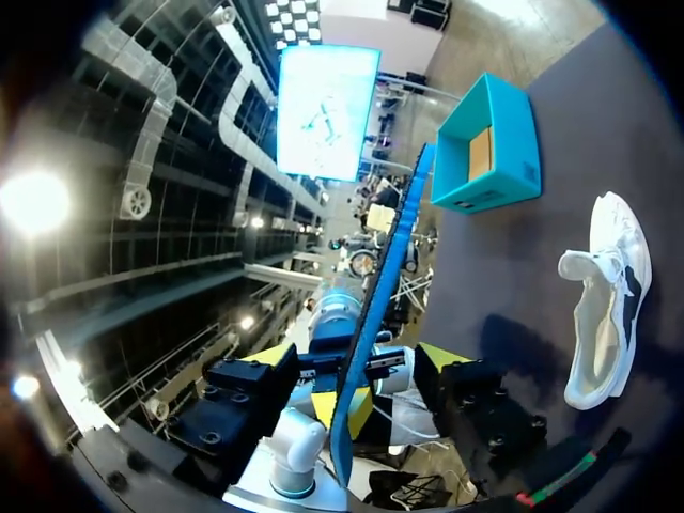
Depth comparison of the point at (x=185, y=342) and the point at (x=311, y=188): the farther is the point at (x=311, y=188).
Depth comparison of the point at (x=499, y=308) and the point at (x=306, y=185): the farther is the point at (x=306, y=185).
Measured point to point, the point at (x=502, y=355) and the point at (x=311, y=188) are 6.942 metres apart.
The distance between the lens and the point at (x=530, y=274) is 0.372 metres.
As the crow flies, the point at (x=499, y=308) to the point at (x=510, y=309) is 0.042 metres.
